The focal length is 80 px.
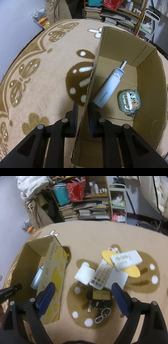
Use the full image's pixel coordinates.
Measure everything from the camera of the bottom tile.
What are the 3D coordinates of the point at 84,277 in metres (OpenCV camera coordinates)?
(0.002, 0.049, 0.223)

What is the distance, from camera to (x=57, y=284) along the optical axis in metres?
0.212

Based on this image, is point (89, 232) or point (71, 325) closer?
point (71, 325)

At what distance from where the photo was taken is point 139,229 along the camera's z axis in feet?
0.976

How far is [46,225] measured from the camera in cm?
103.4

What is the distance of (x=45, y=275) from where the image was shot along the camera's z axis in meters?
0.161

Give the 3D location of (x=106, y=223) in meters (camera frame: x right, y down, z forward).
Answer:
(0.113, -0.183, 0.359)

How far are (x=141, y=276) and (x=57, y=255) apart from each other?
0.869ft

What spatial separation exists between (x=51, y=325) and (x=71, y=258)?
0.833 ft

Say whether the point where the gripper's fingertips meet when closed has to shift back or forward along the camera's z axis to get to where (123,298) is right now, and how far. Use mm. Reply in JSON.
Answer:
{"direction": "back", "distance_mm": 57}

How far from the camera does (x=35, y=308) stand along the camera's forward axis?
6.0cm

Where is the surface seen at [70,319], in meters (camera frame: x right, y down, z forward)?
(-0.040, 0.175, 0.186)

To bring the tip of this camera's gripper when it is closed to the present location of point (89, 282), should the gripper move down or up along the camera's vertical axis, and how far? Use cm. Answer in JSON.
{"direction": "down", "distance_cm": 2.3}

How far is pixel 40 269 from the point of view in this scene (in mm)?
259

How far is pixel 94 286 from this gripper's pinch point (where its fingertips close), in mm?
92

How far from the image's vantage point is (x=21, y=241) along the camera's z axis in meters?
0.966

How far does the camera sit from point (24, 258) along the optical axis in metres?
0.230

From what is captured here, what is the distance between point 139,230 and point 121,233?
0.359 feet

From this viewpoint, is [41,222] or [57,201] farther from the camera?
[41,222]

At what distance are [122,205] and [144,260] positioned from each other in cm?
78.3

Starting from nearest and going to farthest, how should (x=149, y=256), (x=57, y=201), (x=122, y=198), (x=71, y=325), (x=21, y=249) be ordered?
(x=71, y=325), (x=149, y=256), (x=21, y=249), (x=122, y=198), (x=57, y=201)

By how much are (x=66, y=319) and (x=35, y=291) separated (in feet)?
0.532

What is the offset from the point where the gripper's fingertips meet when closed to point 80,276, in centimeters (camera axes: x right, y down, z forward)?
(-1.0, 0.8, 9.9)

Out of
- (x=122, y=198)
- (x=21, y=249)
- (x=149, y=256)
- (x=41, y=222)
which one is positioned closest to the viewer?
(x=149, y=256)

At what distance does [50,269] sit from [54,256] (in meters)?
0.038

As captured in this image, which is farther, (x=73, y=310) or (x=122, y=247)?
(x=122, y=247)

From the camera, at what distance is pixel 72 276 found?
254mm
